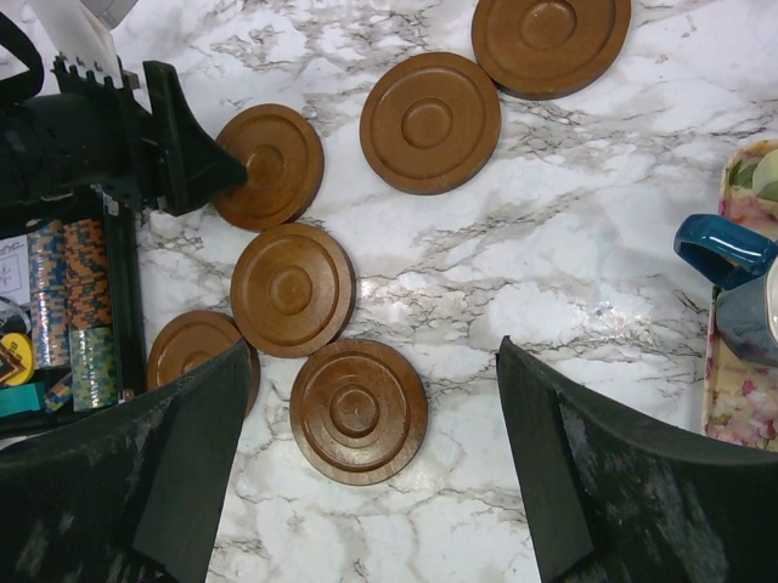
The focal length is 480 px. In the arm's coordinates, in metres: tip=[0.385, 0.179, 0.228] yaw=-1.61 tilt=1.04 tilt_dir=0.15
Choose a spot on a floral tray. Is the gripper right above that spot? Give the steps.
Floral tray: at (742, 389)
Where the gripper would land: (471, 358)
Offset right in the image ≈ 0.168 m
Offset up in the image ≈ -0.021 m
Image right, in the arm's axes = (cos(yaw), sin(yaw)) = (cos(-1.61), sin(-1.61)) = (-0.039, -0.999)
Image up, in the arm's axes = (-sin(yaw), cos(yaw)) = (0.999, -0.039)
Move = offset right × image right + offset up × image up = 0.168 × (-0.039, -0.999) + (-0.021) × (0.999, -0.039) = (-0.028, -0.167) m
Goal = tip + move = (0.385, 0.179) + (-0.028, -0.167) = (0.357, 0.012) m
Distance to move = √((-0.028)² + (-0.167)²) = 0.169 m
Lined up (within 0.02 m)? 0.169 ≥ 0.02, so no
